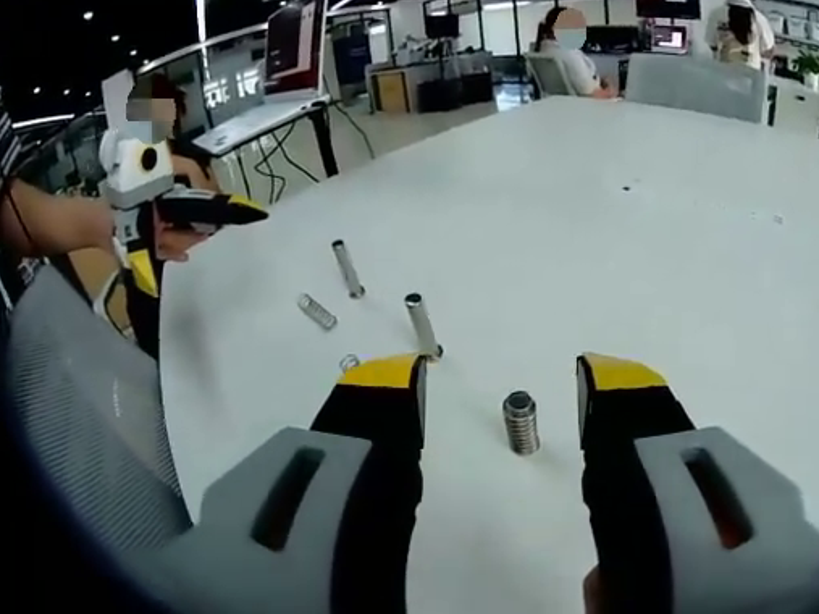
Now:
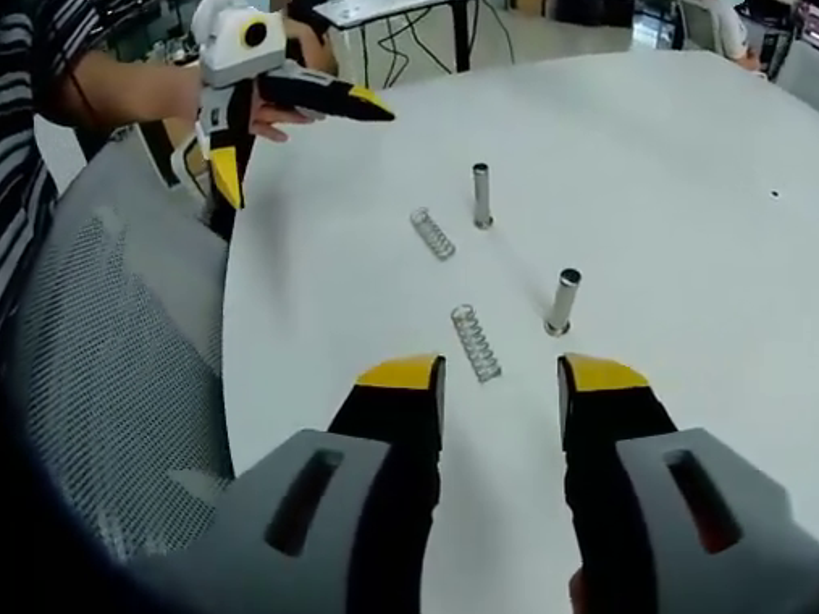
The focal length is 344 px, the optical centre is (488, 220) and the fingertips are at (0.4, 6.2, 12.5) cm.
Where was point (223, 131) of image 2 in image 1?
[136, 240]
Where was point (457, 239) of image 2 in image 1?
[337, 311]
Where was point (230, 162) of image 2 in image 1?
[146, 263]
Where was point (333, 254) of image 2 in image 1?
[242, 346]
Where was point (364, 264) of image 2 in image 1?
[267, 347]
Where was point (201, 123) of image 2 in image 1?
[118, 238]
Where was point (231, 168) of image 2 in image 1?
[148, 268]
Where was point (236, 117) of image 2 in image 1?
[145, 231]
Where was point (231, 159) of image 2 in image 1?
[147, 260]
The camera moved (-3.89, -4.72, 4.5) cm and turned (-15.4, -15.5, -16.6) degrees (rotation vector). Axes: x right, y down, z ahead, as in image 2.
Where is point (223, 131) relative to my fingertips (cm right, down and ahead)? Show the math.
Same point in image 1: (136, 240)
Lens distortion: too large to triangulate
Estimated depth ≈ 17.7 cm
Right of the camera ≈ -18.1 cm
Down from the camera ≈ -6.0 cm
From the fingertips = (right, down, depth) - fingertips = (-18.1, -6.0, 17.7) - (0.4, 6.2, 12.5) = (-18.5, -12.2, 5.2) cm
Between the fingers? no
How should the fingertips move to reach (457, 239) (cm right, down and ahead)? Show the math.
Same point in image 1: (337, 311)
Lens distortion: too large to triangulate
Estimated depth ≈ 28.9 cm
Right of the camera = (x - centre x) × depth / focal length = (457 - 488) × 28.9 / 344 = -2.6 cm
Down from the camera = (y - centre y) × depth / focal length = (239 - 220) × 28.9 / 344 = 1.6 cm
From the fingertips = (right, down, depth) - fingertips = (-2.6, 1.6, 28.9) - (0.4, 6.2, 12.5) = (-3.0, -4.6, 16.4) cm
Between the fingers? no
